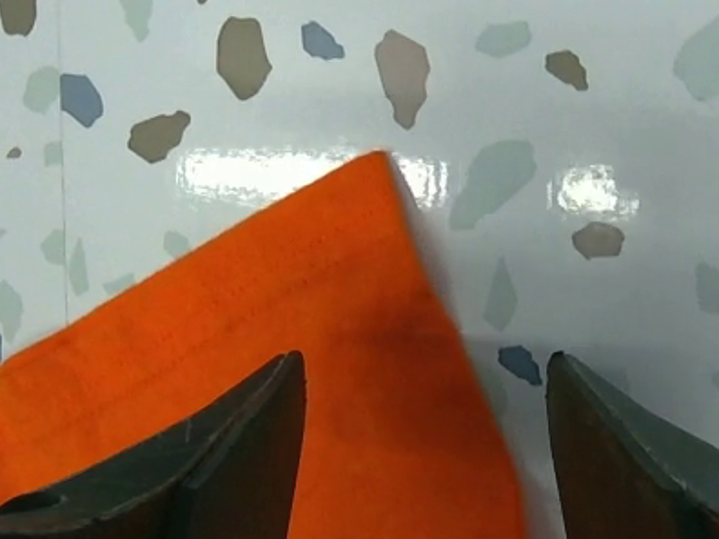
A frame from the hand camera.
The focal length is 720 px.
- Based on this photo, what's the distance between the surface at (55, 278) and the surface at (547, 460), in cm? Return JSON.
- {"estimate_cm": 13.9}
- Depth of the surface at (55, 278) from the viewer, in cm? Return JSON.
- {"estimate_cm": 20.3}
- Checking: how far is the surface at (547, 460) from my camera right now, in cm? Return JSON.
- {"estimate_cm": 15.4}
